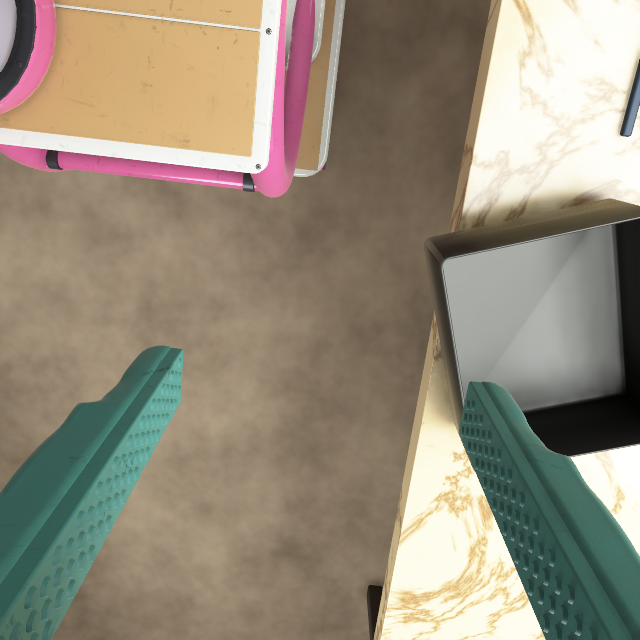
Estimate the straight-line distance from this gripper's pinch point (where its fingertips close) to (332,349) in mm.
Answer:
1520

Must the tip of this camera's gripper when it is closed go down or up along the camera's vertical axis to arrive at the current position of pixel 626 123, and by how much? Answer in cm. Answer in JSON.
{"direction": "up", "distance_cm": 28.8}

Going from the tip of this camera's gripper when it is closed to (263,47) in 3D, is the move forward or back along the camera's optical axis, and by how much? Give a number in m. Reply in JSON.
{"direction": "forward", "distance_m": 0.355}

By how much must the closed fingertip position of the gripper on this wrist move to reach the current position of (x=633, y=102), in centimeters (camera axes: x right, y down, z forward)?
(42.1, -31.3, 61.3)

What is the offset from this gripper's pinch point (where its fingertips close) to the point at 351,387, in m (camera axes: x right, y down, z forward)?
(0.093, 0.180, 1.556)

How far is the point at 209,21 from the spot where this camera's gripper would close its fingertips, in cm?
46.1

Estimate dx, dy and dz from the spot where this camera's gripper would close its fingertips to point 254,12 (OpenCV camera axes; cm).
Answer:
(-5.9, -29.2, 34.5)

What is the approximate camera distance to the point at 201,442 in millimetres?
1790

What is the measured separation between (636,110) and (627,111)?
0.011 meters

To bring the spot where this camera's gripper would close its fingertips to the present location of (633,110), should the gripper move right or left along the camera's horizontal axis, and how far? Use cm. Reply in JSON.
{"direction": "right", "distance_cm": 42.3}

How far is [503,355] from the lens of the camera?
2.976 feet

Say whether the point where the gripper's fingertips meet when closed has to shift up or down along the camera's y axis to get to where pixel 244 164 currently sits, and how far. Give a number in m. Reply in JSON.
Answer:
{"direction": "up", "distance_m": 0.169}

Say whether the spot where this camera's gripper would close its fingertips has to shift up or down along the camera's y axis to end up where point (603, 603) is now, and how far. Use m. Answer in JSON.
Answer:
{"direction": "down", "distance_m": 0.023}

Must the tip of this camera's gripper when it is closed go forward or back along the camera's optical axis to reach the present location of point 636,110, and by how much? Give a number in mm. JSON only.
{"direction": "forward", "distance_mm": 616}

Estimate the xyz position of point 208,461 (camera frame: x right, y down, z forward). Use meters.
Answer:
(-0.349, 0.442, 1.811)

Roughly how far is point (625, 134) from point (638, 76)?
7.4cm

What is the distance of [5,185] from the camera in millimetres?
1552

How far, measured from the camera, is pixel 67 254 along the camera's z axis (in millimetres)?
1609

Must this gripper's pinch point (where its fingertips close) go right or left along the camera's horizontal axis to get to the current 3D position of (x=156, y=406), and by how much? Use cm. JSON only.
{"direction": "left", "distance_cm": 4.0}
